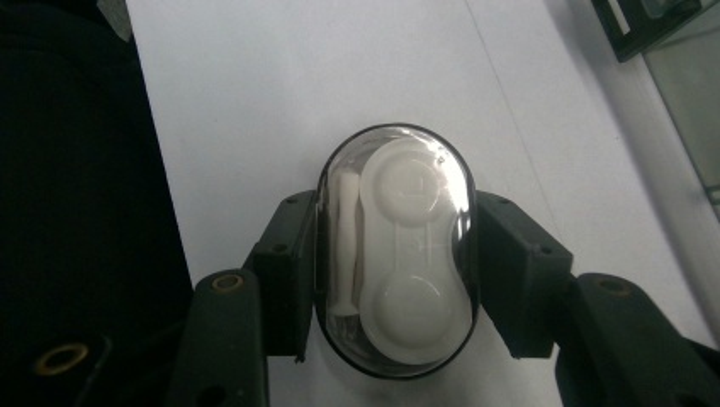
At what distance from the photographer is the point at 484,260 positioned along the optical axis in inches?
3.32

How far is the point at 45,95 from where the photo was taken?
0.126 m

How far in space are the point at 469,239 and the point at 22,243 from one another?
13.1 centimetres

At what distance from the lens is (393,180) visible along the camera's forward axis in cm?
8.0

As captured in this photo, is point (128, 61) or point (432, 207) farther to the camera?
point (128, 61)

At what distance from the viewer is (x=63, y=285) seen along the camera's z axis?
0.375 feet

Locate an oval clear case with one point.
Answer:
(394, 250)

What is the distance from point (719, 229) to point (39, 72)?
22.3 centimetres

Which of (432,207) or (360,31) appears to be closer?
(432,207)

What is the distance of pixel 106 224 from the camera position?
0.125 meters

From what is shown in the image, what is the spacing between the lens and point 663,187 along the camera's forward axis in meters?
0.109

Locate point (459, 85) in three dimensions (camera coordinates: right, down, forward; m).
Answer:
(0.032, -0.037, 0.115)

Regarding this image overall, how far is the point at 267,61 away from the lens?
4.68 inches

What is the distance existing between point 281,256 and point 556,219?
83 millimetres

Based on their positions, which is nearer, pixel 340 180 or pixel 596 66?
pixel 340 180

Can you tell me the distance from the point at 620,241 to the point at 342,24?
0.108m

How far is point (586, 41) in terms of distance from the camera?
115mm

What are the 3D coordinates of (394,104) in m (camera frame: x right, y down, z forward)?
(0.011, -0.031, 0.115)
